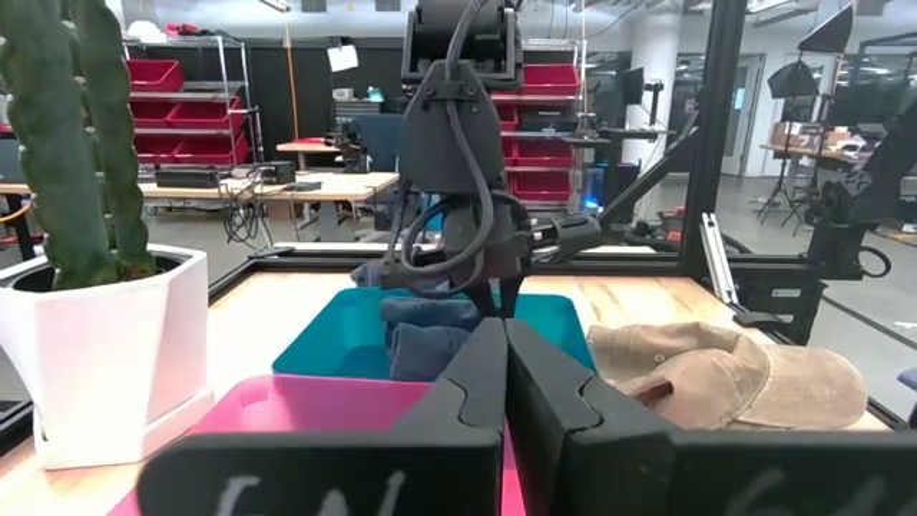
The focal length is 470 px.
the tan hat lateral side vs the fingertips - Right
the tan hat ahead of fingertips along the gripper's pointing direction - 18.5 cm
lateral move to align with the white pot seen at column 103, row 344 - Left 26.9 cm
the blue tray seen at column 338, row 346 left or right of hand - Left
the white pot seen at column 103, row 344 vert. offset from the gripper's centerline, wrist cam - Down 11.3 cm
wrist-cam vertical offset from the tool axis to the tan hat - Down 13.7 cm
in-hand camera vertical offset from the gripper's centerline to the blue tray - Down 19.2 cm
